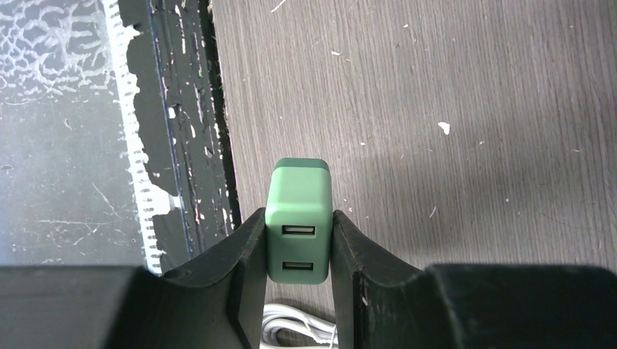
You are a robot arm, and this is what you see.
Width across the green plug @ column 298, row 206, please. 2.4 cm.
